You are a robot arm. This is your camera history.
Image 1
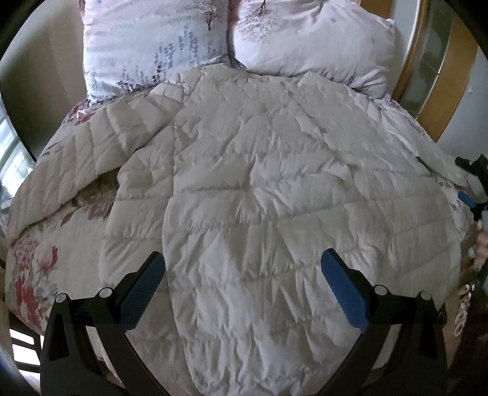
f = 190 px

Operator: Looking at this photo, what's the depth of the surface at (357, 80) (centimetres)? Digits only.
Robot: 38.7
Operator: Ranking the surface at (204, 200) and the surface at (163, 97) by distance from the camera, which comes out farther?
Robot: surface at (163, 97)
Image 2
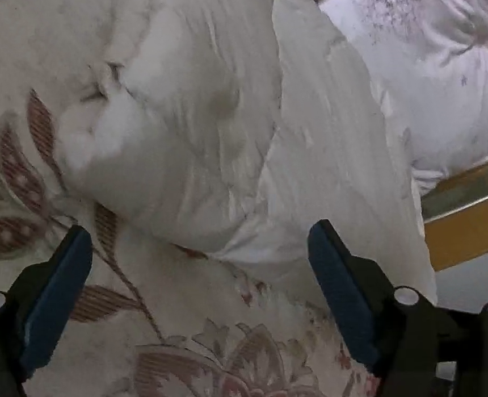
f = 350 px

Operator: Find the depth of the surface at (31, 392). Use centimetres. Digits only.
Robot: 9.6
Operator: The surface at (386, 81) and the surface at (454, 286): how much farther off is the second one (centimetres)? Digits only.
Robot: 151.3
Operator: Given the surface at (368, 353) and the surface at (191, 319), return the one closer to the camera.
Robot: surface at (368, 353)
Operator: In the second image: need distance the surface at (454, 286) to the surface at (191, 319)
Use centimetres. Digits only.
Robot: 232.6
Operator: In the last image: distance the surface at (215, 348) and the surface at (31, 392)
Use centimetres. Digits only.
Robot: 10.0
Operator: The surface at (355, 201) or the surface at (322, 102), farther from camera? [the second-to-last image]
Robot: surface at (322, 102)
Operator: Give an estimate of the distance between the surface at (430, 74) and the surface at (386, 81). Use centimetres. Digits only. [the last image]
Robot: 8.4
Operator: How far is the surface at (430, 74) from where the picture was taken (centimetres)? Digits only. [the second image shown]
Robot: 43.7
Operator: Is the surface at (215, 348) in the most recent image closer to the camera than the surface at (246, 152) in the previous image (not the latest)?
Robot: yep
